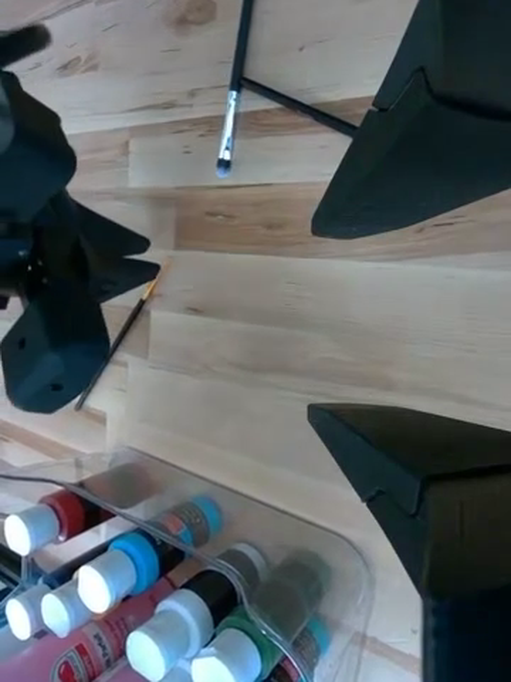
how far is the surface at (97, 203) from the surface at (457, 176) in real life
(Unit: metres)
0.341
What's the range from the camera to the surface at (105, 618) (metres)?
0.302
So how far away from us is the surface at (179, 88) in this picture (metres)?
0.318
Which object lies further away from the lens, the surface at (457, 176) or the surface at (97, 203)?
surface at (97, 203)
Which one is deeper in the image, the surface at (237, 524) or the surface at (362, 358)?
surface at (237, 524)
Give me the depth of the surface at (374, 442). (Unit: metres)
0.072
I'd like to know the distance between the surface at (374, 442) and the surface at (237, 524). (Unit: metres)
0.272
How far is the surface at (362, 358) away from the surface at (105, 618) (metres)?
0.243
